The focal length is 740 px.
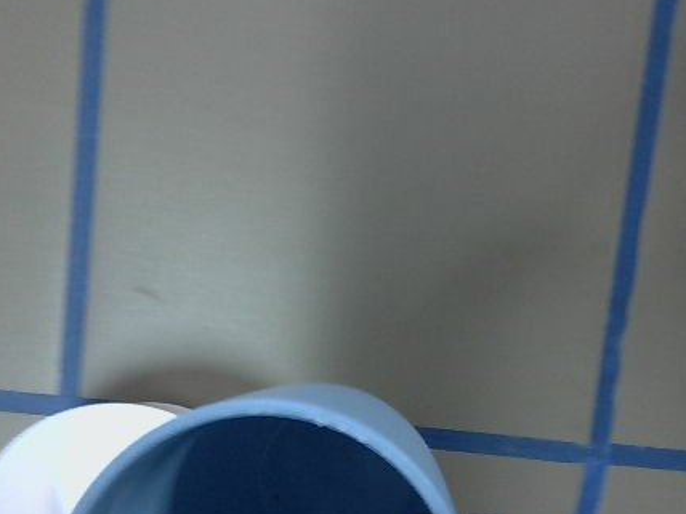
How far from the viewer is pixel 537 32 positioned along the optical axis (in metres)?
0.320

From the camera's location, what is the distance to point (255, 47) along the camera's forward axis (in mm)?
330

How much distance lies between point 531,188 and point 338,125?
0.089 meters

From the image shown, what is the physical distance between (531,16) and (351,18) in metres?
0.077

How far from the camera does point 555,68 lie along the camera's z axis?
32.0 cm

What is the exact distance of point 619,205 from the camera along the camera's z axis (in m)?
0.320

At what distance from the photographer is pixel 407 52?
325mm

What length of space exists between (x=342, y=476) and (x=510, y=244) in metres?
0.134

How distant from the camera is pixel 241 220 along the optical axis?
13.17 inches

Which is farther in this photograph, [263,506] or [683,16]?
[683,16]

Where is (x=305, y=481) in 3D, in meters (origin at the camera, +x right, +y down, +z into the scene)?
(-0.013, 0.075, 0.245)

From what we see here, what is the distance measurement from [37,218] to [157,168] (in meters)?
0.058

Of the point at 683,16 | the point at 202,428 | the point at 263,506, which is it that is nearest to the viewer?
the point at 202,428

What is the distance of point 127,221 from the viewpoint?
339mm

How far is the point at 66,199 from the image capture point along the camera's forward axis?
341mm

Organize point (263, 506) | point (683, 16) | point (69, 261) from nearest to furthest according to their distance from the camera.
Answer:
point (263, 506), point (683, 16), point (69, 261)

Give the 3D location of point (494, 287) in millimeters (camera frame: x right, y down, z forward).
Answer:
(67, 14, 327)

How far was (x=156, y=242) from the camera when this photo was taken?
33.8 centimetres

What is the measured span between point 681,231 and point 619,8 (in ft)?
0.327

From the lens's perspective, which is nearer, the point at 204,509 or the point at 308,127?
the point at 204,509

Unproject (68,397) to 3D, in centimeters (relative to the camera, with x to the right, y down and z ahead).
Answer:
(-12.5, 6.4, 34.5)

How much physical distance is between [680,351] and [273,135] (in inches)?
8.06
